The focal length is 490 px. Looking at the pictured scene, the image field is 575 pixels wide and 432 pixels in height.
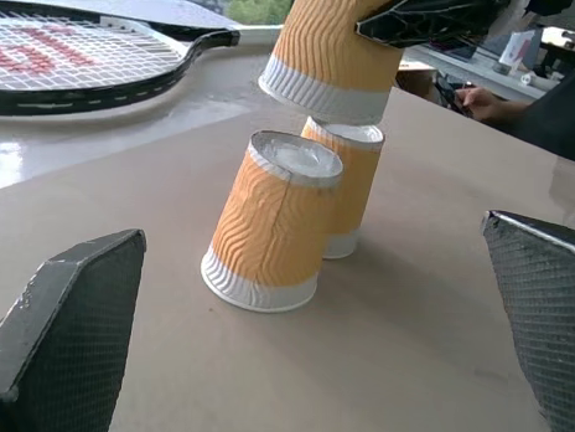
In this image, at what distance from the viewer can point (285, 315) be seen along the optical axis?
10.84 inches

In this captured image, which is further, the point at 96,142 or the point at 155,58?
the point at 155,58

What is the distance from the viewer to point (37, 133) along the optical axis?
0.376m

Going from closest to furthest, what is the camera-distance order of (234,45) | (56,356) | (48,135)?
(56,356), (48,135), (234,45)

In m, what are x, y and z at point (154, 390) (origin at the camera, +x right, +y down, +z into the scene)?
(-0.058, 0.076, 0.211)

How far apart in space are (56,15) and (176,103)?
258 mm

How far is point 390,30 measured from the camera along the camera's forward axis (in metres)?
0.268

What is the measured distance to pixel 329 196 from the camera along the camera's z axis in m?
0.262

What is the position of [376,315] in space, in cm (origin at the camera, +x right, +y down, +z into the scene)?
(5.3, 6.0, 29.7)

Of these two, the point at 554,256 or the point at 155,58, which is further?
the point at 155,58

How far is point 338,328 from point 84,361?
22.0 cm

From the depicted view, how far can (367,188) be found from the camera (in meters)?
0.338

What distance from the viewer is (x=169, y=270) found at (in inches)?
11.10

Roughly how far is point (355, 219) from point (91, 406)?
0.280 meters

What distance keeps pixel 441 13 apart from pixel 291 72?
94mm

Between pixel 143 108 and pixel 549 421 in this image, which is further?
pixel 143 108

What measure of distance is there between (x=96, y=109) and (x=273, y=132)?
0.732ft

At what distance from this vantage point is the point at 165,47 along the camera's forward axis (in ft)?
2.039

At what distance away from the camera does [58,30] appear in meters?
0.577

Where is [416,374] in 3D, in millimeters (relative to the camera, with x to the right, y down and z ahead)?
(69, 85, 263)

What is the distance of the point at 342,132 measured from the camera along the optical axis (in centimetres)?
32.2

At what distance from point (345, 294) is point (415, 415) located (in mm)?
87

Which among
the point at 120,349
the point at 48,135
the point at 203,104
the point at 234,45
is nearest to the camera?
the point at 120,349
